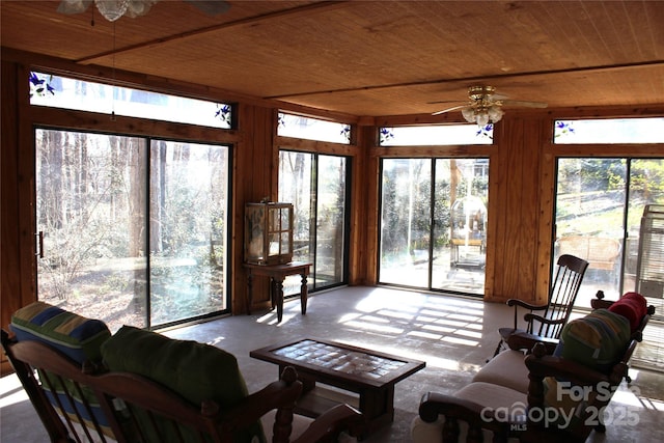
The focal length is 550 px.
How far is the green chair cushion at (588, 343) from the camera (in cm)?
229.3
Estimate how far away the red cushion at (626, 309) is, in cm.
267.1
